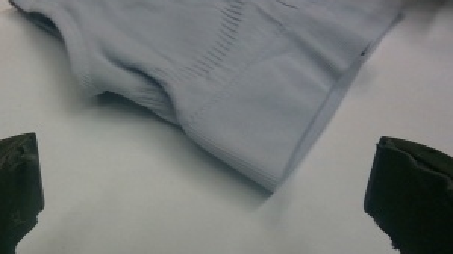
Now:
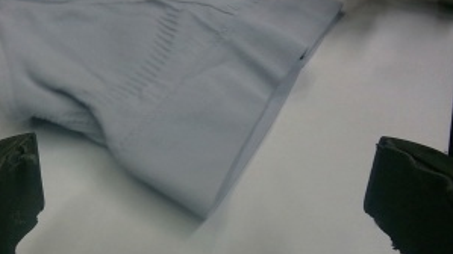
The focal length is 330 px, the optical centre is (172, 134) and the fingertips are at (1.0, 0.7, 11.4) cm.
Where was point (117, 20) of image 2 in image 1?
[182, 9]
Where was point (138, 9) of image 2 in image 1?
[203, 0]
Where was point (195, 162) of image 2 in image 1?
[261, 140]
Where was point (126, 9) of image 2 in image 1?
[191, 0]
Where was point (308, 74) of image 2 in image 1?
[369, 69]
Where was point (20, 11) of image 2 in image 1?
out of view
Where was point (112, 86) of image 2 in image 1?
[181, 67]
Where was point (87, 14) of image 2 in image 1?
[154, 3]
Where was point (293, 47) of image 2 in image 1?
[355, 42]
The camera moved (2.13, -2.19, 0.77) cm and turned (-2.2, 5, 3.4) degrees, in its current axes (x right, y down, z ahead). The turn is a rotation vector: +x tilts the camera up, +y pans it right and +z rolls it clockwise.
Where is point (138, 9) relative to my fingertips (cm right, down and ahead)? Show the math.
Same point in image 1: (203, 0)
Lens distortion: small
Without the rotation = (203, 0) rotated by (2.2, -5, -3.4) degrees = (166, -15)
Shift in x = 166 - 138 = 28 px
Pixels from centre = 166 - 172 = -6 px
Depth = (focal length * move right - pixels from centre * move ahead) / shift = (330 * 2.13 - (-6) * 0.77) / 28 = (702.9 - (-4.62)) / 28 = 707.52 / 28 = 25.3 cm
Right of the camera = (x - centre x) * depth / focal length = (138 - 172) * 25.3 / 330 = -2.6 cm
Down from the camera = (y - centre y) * depth / focal length = (9 - 134) * 25.3 / 330 = -9.6 cm
From the fingertips = (right, down, depth) - fingertips = (-2.6, -9.6, 25.3) - (1.0, 0.7, 11.4) = (-3.6, -10.3, 13.9) cm
Between the fingers? no
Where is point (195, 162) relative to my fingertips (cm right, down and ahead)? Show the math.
Same point in image 1: (261, 140)
Lens distortion: small
Without the rotation = (261, 140) rotated by (2.2, -5, -3.4) degrees = (231, 123)
Shift in y = 123 - 162 = -39 px
Pixels from centre = 123 - 134 = -11 px
Depth = (focal length * move down - pixels from centre * move ahead) / shift = (330 * (-2.19) - (-11) * 0.77) / (-39) = (-722.7 - (-8.47)) / (-39) = -714.23 / (-39) = 18.3 cm
Right of the camera = (x - centre x) * depth / focal length = (195 - 172) * 18.3 / 330 = 1.3 cm
Down from the camera = (y - centre y) * depth / focal length = (162 - 134) * 18.3 / 330 = 1.6 cm
From the fingertips = (right, down, depth) - fingertips = (1.3, 1.6, 18.3) - (1.0, 0.7, 11.4) = (0.3, 0.9, 6.9) cm
Between the fingers? no
